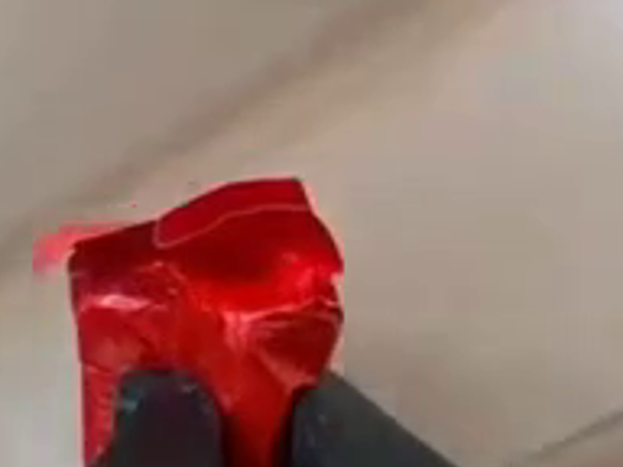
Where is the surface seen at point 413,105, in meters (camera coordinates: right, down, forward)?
(0.011, -0.015, 0.128)

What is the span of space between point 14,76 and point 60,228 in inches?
0.81

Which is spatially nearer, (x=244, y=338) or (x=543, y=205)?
(x=244, y=338)

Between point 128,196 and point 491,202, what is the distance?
4.4 cm

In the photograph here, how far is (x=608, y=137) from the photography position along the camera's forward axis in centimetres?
12.6

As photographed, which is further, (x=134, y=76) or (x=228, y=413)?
(x=134, y=76)

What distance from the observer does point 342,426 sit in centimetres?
9.1

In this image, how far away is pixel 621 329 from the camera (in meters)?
0.130

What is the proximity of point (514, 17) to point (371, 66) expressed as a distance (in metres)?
0.017

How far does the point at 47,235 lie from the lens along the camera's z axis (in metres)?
0.135

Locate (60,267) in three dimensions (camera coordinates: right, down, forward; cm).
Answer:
(-3.3, 0.4, 13.3)

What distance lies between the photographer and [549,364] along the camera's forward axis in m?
0.132

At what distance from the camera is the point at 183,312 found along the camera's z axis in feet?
0.326

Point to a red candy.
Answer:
[206, 303]

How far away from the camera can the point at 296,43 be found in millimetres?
127

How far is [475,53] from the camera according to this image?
126mm
